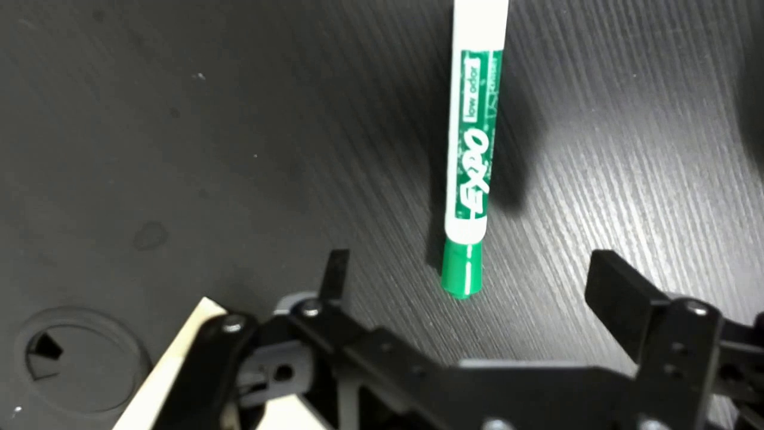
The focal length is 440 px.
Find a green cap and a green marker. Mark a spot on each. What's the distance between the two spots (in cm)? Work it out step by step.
Green cap: at (463, 269), depth ≈ 17.8 cm
Green marker: at (474, 137), depth ≈ 15.8 cm
Difference across the image ≈ 5.0 cm
Depth difference = 17.8 - 15.8 = 2.0 cm
Total distance = sqrt(difference across the image^2 + depth difference^2) = sqrt(5.0^2 + 2.0^2) = 5.4 cm
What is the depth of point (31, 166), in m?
0.183
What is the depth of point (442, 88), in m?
0.169
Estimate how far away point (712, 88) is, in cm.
16.7
